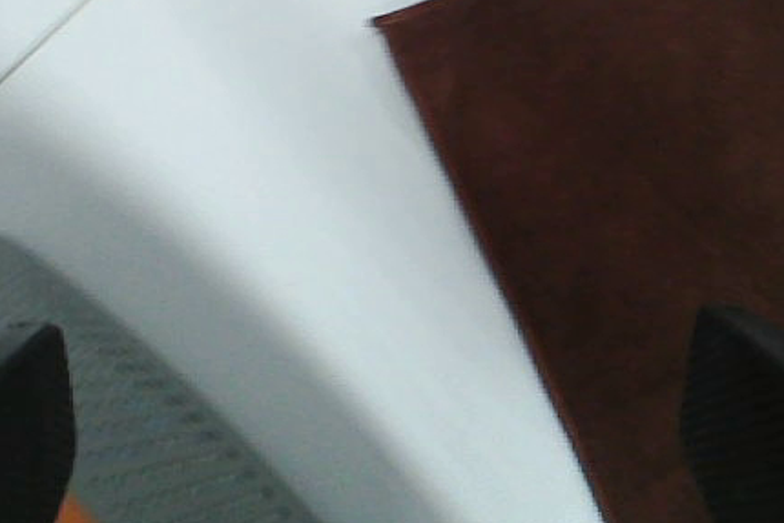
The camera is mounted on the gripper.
Query: In this picture, the dark brown plush towel near 690,106 is left of the gripper or right? Answer in a sentence.
Result: The answer is right.
Query: Depth of the dark brown plush towel near 690,106 from the viewer (millimeters)? Tell me briefly.
Result: Estimated at 376mm.
